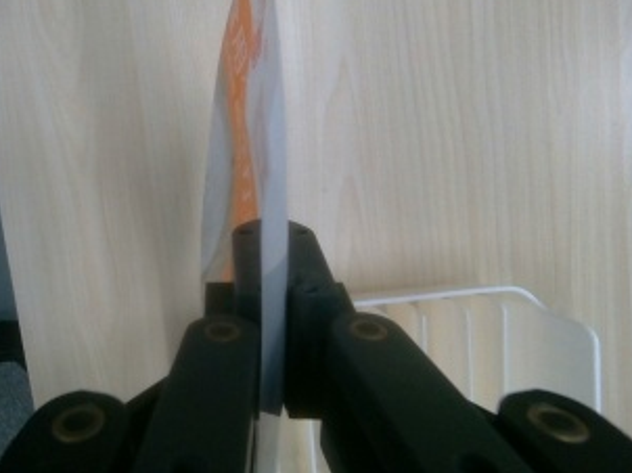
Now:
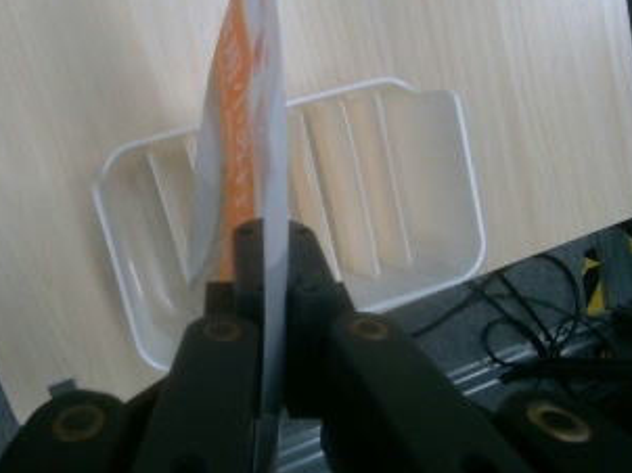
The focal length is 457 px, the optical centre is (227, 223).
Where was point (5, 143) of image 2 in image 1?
[112, 271]
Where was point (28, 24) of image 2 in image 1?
[161, 162]
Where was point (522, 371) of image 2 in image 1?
out of view
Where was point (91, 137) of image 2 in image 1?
[197, 279]
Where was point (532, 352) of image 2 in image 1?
out of view
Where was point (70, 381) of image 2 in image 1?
out of view
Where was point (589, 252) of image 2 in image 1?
out of view
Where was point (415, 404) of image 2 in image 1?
on the gripper
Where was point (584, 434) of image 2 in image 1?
on the gripper
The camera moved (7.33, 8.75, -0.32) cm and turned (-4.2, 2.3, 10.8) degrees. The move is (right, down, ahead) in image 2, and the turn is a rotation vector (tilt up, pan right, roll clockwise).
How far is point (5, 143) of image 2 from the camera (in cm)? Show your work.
Match in image 1: (112, 271)
Lens distortion: small
Without the rotation = (112, 271) rotated by (4.2, -2.3, -10.8) degrees = (101, 260)
Parallax in y = 260 − 143 = 117 px
Pixels from centre = 260 − 223 = 37 px
Depth = (focal length × move down − pixels from centre × move ahead) ÷ parallax = (457 × 8.75 − 37 × (-0.32)) ÷ 117 = (3998.75 − (-11.84)) ÷ 117 = 4010.59 ÷ 117 = 34.3 cm
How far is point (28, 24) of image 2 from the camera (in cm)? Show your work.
Match in image 1: (161, 162)
Lens distortion: small
Without the rotation = (161, 162) rotated by (4.2, -2.3, -10.8) degrees = (128, 143)
Parallax in y = 143 − 24 = 119 px
Pixels from centre = 143 − 223 = -80 px
Depth = (focal length × move down − pixels from centre × move ahead) ÷ parallax = (457 × 8.75 − (-80) × (-0.32)) ÷ 119 = (3998.75 − 25.6) ÷ 119 = 3973.15 ÷ 119 = 33.4 cm
